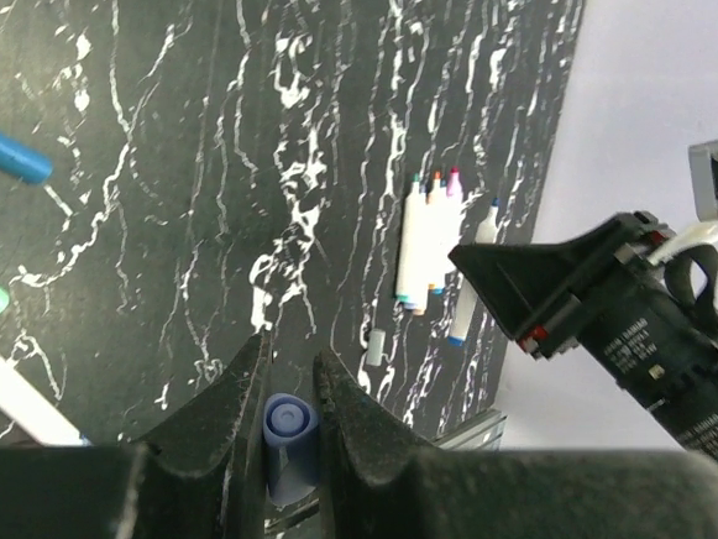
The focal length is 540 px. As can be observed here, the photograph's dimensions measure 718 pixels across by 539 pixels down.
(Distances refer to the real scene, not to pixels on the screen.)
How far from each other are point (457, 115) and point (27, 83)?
0.39 meters

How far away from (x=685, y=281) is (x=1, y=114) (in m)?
0.34

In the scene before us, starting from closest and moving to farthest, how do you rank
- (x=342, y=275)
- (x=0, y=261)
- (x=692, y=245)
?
1. (x=0, y=261)
2. (x=692, y=245)
3. (x=342, y=275)

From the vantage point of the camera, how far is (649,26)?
73.6 centimetres

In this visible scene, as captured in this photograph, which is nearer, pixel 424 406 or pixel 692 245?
pixel 692 245

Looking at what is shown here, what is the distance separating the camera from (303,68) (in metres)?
0.33

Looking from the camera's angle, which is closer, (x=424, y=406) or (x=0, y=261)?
(x=0, y=261)

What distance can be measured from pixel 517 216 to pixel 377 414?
64.7 centimetres

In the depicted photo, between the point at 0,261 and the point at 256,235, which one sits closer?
the point at 0,261

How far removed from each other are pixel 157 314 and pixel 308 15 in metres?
0.20

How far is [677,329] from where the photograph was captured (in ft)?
0.99

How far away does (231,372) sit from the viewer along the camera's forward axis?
0.11 meters

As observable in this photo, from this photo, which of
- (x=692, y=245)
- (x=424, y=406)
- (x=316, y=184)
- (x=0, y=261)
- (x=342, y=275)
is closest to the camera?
(x=0, y=261)

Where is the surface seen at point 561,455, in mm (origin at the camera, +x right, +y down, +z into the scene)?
(13, 12, 35)

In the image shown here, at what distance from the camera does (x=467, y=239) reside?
0.60 metres

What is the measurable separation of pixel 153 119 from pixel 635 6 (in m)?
0.73

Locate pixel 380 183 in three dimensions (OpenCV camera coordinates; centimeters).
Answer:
(1.5, -6.7, 42.7)

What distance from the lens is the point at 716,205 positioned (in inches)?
11.42

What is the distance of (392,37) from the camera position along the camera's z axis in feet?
1.31

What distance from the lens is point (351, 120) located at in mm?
382

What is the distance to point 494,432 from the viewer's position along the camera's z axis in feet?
2.72

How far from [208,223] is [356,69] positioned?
0.16 meters

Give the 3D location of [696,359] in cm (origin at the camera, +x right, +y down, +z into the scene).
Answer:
(17.4, 4.7, 29.5)
